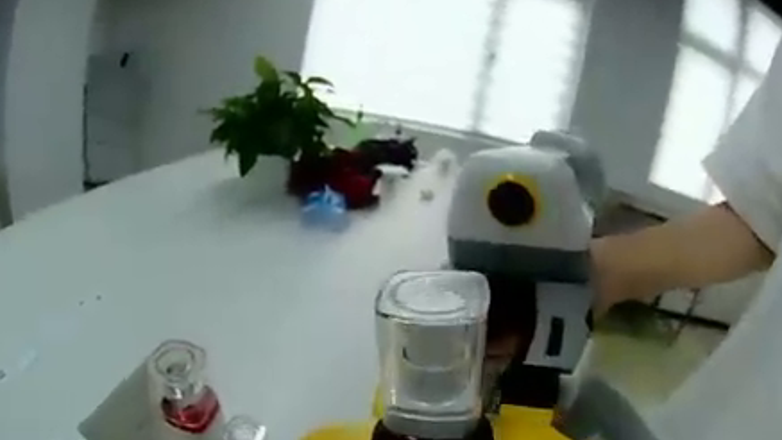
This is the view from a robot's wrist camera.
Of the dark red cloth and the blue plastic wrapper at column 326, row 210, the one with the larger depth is the dark red cloth.
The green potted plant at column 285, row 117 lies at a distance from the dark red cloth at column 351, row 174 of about 247mm.
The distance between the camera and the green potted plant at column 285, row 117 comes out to 917mm.
